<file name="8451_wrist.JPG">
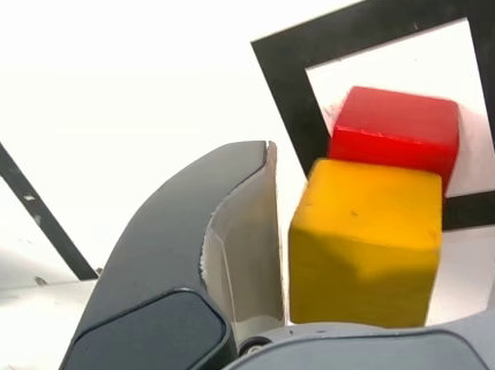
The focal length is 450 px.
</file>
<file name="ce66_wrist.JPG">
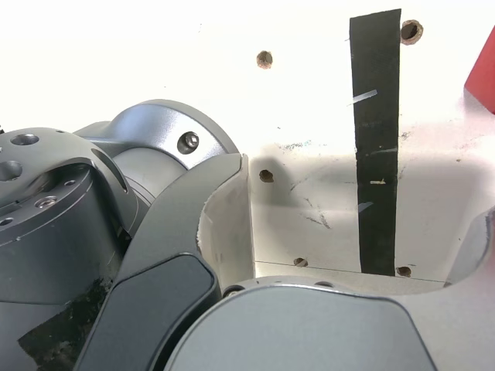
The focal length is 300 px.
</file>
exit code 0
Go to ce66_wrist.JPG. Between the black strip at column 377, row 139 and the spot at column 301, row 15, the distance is 0.070 meters.
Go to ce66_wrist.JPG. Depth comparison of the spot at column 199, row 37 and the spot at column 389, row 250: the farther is the spot at column 389, row 250.
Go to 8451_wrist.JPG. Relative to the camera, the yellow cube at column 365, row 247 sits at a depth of 0.116 meters.
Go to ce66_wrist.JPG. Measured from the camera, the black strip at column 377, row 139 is 0.152 meters away.
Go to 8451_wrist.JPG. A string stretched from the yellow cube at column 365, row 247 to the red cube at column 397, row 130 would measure 0.048 meters.
